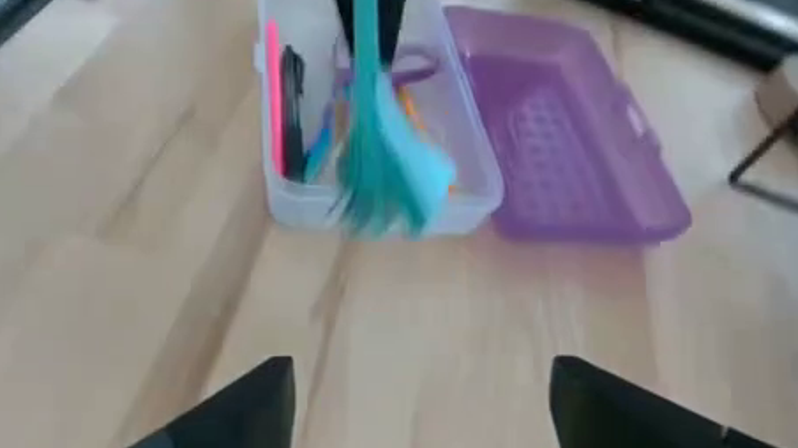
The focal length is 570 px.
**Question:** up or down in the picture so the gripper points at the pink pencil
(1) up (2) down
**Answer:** (1) up

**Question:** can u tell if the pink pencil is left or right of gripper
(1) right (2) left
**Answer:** (2) left

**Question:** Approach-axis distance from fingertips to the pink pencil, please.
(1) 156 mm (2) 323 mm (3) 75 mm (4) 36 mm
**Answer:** (2) 323 mm

